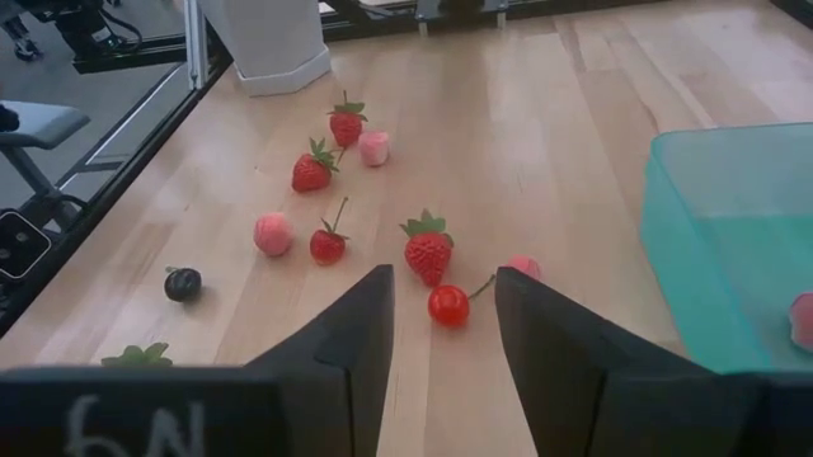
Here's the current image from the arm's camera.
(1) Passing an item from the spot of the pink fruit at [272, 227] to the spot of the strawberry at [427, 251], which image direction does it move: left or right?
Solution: Right.
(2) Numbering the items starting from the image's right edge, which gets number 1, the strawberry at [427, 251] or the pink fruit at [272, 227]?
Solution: The strawberry.
